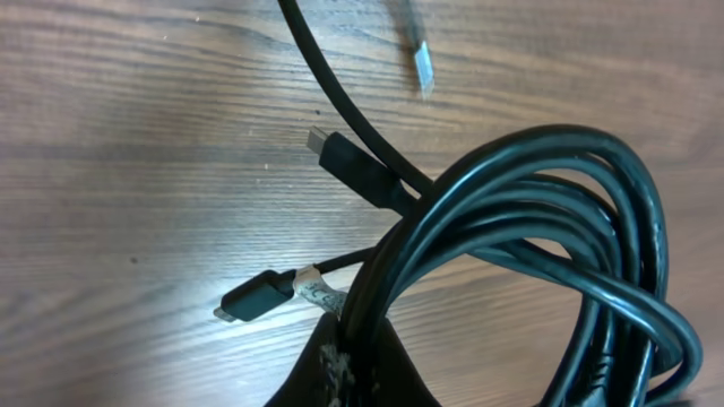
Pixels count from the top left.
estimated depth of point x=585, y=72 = 27 centimeters.
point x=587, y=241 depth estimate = 10 centimeters.
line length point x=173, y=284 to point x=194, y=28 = 16 centimeters.
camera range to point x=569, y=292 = 34 centimeters.
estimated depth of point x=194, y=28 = 20 centimeters.
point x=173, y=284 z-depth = 24 centimeters.
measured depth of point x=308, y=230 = 25 centimeters.
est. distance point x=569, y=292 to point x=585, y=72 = 20 centimeters.
